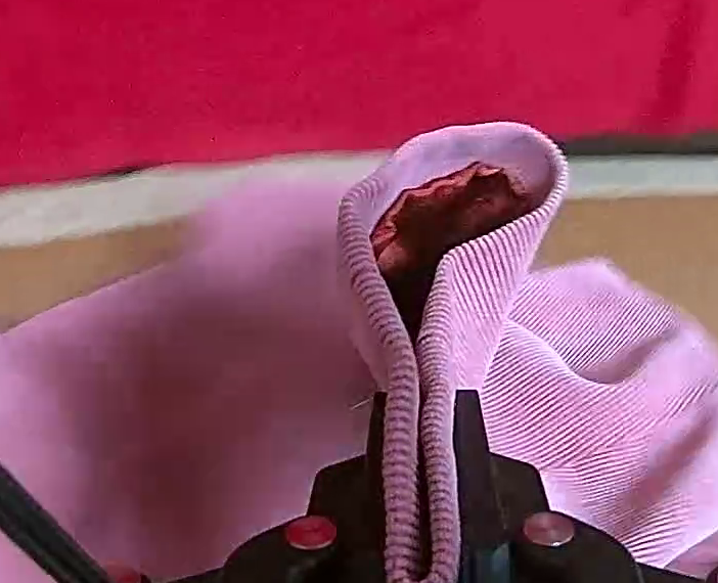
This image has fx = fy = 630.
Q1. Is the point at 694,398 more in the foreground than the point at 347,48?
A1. yes

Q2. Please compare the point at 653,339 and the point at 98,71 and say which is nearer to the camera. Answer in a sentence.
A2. When the point at 653,339 and the point at 98,71 are compared by distance to the camera, the closer is the point at 653,339.

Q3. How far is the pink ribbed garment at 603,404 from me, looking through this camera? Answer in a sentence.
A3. The camera is separated from the pink ribbed garment at 603,404 by 24.6 centimetres.

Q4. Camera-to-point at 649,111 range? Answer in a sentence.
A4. In camera coordinates, the point at 649,111 has a depth of 45.0 centimetres.

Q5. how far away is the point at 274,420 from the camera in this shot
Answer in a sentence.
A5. Measured from the camera, the point at 274,420 is 26.8 centimetres away.

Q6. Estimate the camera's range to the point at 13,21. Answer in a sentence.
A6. From the viewpoint of this photo, the point at 13,21 is 33.6 centimetres away.

